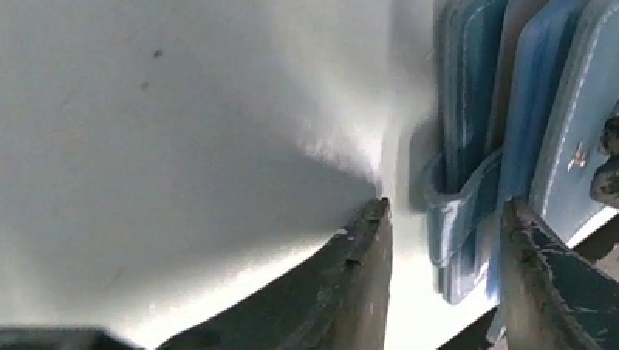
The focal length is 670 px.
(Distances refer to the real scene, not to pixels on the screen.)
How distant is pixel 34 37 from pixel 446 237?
0.10 meters

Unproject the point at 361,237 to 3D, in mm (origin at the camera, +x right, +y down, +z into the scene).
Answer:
(9, 11, 118)

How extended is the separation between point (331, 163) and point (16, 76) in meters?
0.06

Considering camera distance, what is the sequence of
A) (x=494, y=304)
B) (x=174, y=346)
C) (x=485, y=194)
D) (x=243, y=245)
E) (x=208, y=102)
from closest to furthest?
1. (x=174, y=346)
2. (x=208, y=102)
3. (x=243, y=245)
4. (x=485, y=194)
5. (x=494, y=304)

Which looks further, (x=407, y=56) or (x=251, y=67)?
(x=407, y=56)

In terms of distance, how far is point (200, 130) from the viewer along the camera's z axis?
0.11 meters

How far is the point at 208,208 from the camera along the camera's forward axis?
0.393 ft

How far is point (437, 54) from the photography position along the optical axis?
13.6cm

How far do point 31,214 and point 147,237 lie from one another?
2.0 cm

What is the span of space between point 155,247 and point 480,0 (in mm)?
76

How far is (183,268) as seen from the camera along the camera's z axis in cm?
12.4

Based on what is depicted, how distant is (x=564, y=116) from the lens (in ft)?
0.44

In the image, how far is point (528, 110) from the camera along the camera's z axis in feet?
0.45

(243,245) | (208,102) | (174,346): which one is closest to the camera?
(174,346)

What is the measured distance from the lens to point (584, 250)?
271 mm

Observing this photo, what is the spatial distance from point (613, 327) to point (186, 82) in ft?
0.22

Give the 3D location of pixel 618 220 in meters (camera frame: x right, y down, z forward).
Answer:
(0.140, 0.022, 0.284)

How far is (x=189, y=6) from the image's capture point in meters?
0.10

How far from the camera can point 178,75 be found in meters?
0.10

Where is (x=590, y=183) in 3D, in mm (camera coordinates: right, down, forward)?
(80, 3, 180)

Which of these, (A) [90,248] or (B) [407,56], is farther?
(B) [407,56]

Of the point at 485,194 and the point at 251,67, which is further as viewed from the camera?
the point at 485,194

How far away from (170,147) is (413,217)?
0.07 m
